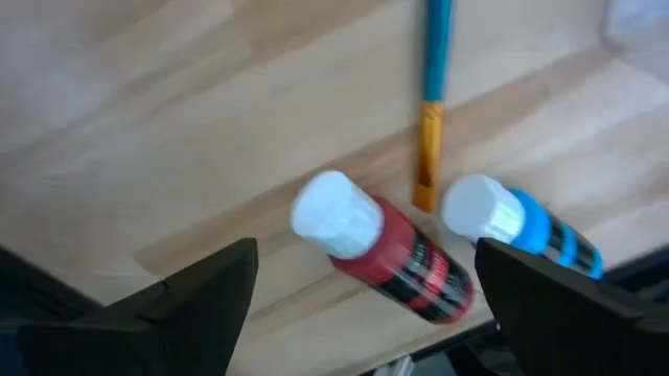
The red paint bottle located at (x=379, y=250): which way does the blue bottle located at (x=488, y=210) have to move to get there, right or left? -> Left.
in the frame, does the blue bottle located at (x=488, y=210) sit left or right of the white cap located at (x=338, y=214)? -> Right.
